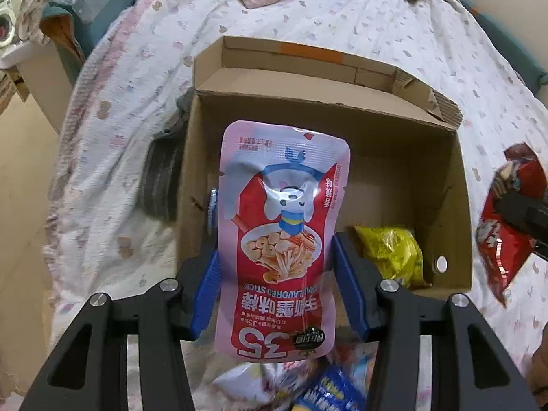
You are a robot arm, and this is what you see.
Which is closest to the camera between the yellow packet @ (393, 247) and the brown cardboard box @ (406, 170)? The yellow packet
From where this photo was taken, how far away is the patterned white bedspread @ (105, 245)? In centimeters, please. 23.8 centimeters
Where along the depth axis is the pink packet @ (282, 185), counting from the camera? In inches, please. 4.0 inches
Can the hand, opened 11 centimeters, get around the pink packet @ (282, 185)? Yes
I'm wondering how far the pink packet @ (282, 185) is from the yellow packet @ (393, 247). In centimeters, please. 20.3 centimeters
